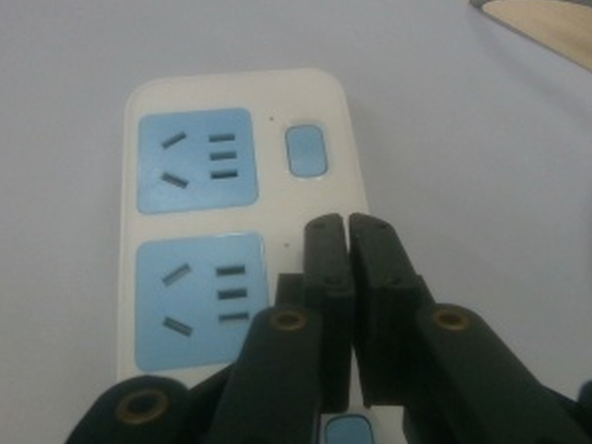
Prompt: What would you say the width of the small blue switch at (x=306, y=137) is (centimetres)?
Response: 1.1 cm

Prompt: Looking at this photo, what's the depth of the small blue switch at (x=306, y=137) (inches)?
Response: 5.3 in

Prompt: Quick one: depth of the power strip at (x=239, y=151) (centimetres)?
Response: 13.2 cm

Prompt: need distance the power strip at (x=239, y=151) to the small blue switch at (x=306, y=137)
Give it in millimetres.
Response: 21 mm

